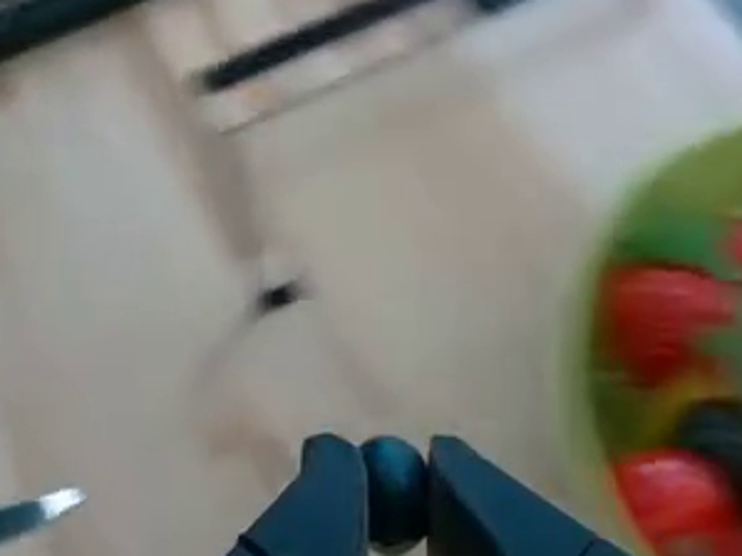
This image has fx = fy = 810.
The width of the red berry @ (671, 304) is 31 mm.
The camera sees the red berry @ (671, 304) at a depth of 201 mm.
